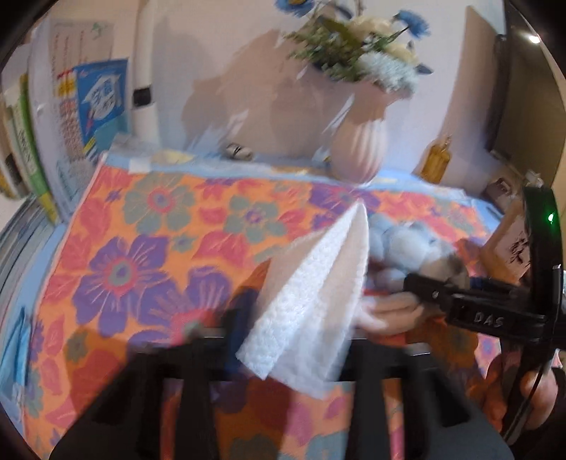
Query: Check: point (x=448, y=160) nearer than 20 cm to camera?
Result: nope
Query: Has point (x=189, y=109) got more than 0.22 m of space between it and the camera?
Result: yep
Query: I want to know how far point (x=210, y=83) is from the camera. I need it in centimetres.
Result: 28.9 cm
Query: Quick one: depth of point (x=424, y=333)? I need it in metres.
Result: 0.151 m
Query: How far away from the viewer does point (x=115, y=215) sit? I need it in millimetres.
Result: 199 mm
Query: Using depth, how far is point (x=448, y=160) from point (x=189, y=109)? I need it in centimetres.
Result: 57.7 cm
